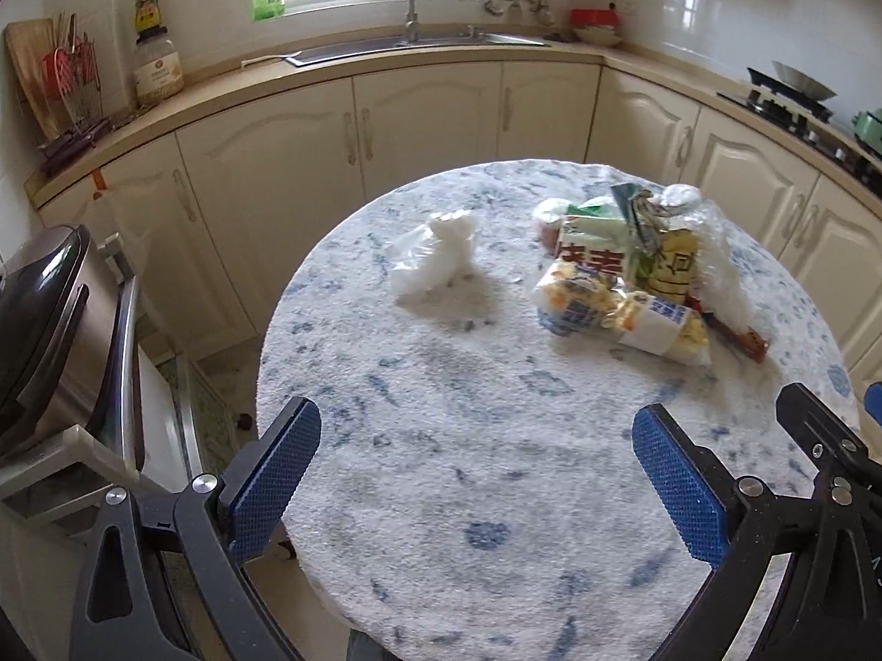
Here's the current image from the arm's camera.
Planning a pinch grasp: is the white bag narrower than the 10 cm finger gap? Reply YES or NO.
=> YES
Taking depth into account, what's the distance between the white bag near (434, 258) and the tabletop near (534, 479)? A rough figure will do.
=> 20 cm
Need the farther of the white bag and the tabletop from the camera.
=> The white bag
